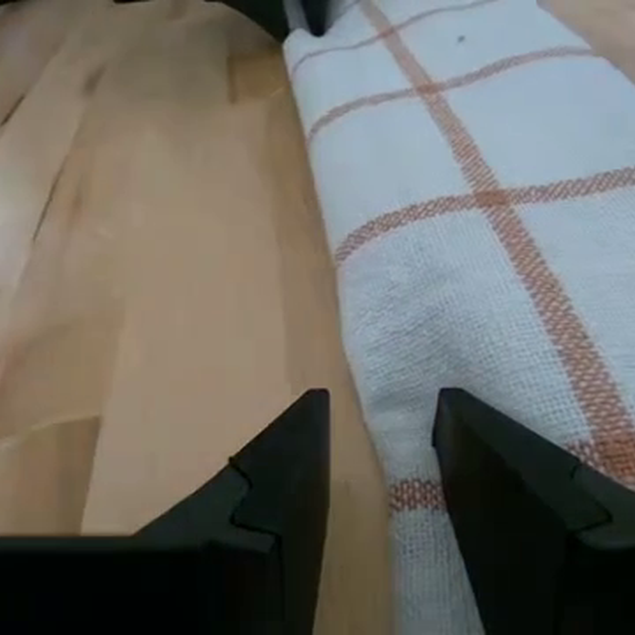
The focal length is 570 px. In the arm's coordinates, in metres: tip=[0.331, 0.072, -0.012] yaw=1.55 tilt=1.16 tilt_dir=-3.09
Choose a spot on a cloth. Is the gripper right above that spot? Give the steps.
Cloth: at (575, 283)
Going straight down, the gripper lands at: (394, 430)
Gap right in the picture ≈ 0.042 m
Gap up in the picture ≈ 0.029 m
Picture right, in the arm's axes = (cos(yaw), sin(yaw)) = (cos(1.55), sin(1.55)) = (0.021, 1.000)
Picture up, in the arm's axes = (-sin(yaw), cos(yaw)) = (-1.000, 0.021)
Move = gap right * picture right + gap up * picture up = 0.042 * (0.021, 1.000) + 0.029 * (-1.000, 0.021) = (-0.028, 0.043) m
New position = tip + move = (0.331, 0.072) + (-0.028, 0.043) = (0.303, 0.115) m
Distance to move = sqrt((-0.028)^2 + 0.043^2) = 0.051 m
Lined up (within 0.02 m)? 0.051 >= 0.02, so no
